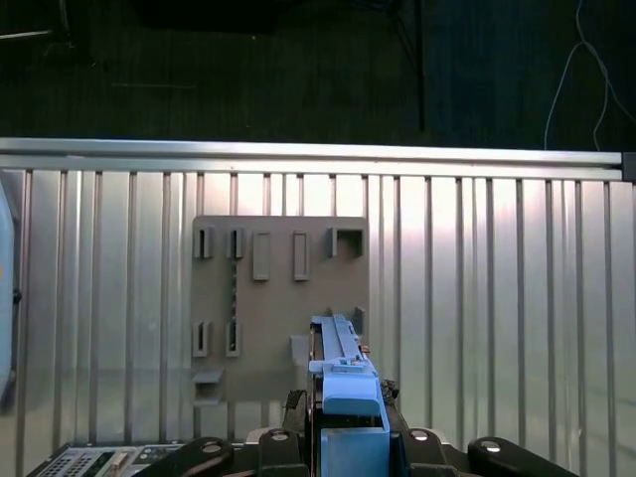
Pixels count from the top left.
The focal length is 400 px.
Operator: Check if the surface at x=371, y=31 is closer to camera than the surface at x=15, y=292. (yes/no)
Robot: No
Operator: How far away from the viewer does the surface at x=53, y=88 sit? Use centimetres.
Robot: Roughly 124.2 cm
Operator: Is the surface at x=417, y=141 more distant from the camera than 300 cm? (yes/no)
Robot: No
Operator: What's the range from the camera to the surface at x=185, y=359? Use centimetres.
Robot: Roughly 45.8 cm
